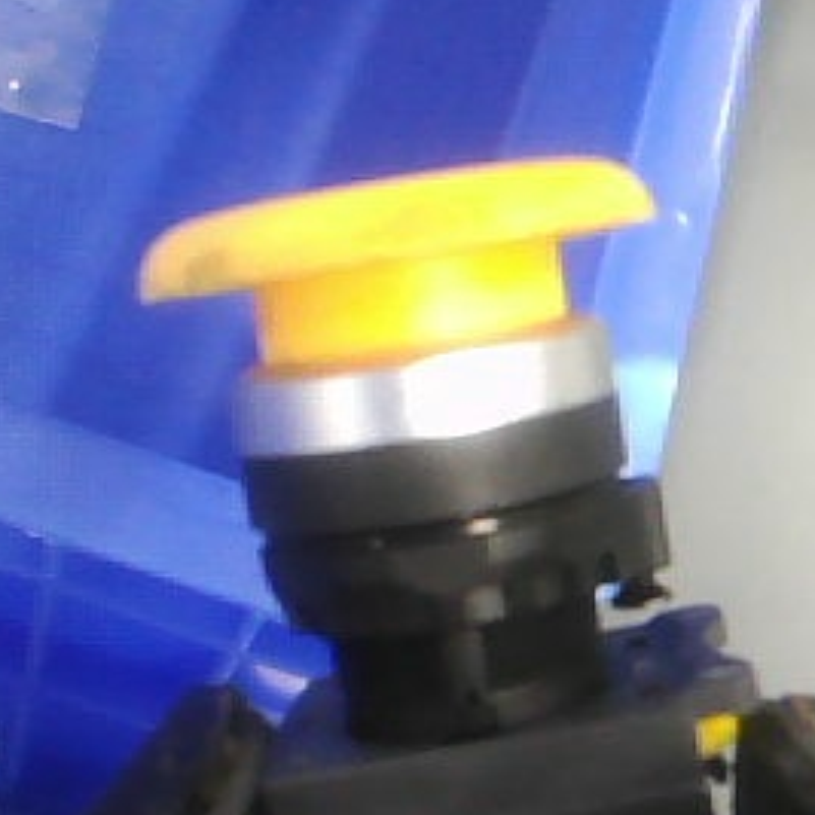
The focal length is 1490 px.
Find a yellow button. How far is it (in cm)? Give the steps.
Pixel: (425, 264)
Edge pixels: (386, 182), (414, 351)
Apparent span = sqrt((414 - 386)^2 + (351 - 182)^2) = 171 px
Physical span ≈ 1.1 cm
Depth = focal length * physical span / apparent span = 1490 * 1.1 / 171 = 9.6 cm
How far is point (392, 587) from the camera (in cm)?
10.4
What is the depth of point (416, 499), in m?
0.101
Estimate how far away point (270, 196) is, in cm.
39.8
